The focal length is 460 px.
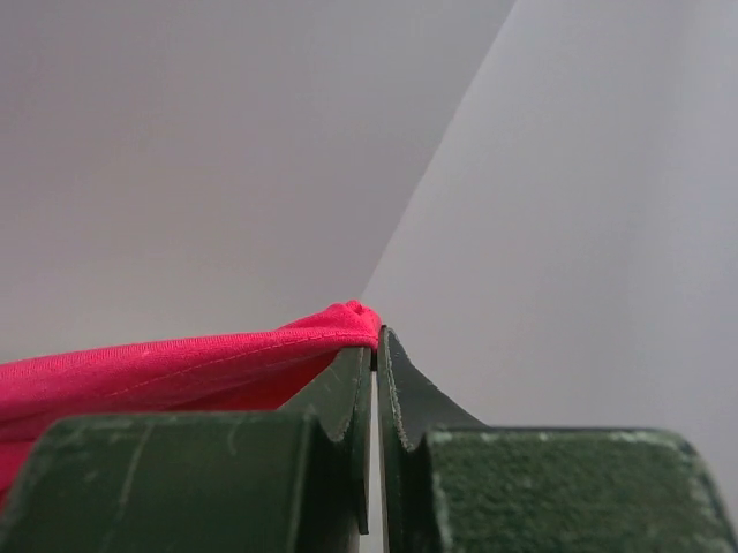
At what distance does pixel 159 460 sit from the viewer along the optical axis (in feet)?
0.105

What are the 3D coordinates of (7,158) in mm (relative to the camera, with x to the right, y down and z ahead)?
(-435, -147, 526)

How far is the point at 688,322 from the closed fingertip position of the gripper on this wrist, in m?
0.405

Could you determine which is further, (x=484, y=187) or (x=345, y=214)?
(x=345, y=214)

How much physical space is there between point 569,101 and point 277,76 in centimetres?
35.3

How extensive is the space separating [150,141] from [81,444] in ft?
2.009

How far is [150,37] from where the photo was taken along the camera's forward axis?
495 mm

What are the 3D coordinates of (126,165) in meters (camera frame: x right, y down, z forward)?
(-0.316, -0.148, 0.564)

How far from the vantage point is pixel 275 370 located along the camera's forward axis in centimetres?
12.9

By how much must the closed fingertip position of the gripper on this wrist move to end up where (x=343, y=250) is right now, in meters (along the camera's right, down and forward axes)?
(-0.055, -0.071, 0.575)

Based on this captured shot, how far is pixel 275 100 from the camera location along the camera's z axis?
0.568m

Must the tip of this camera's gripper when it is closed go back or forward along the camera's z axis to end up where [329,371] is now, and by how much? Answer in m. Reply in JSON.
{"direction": "back", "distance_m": 0.046}

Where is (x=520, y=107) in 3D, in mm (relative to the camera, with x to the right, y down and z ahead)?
(182, -225, 578)

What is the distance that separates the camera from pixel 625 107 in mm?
488

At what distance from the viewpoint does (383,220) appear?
2.329 feet

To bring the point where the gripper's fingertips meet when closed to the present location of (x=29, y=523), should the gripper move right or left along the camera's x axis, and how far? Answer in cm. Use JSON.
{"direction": "left", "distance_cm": 2.2}

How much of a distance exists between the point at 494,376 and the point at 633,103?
0.341 metres

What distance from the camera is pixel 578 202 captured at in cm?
51.2

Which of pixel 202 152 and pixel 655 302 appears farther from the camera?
pixel 202 152

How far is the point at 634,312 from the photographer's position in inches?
17.91

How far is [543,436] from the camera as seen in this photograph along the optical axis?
33 millimetres

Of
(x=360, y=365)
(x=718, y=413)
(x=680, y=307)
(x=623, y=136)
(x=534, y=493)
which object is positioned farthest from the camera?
(x=623, y=136)

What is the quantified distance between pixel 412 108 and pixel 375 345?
0.560 metres

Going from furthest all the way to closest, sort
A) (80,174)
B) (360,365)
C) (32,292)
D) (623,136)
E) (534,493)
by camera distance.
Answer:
1. (32,292)
2. (80,174)
3. (623,136)
4. (360,365)
5. (534,493)

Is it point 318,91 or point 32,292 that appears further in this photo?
point 32,292

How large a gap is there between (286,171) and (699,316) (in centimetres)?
50.8

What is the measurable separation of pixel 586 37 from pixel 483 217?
0.784 feet
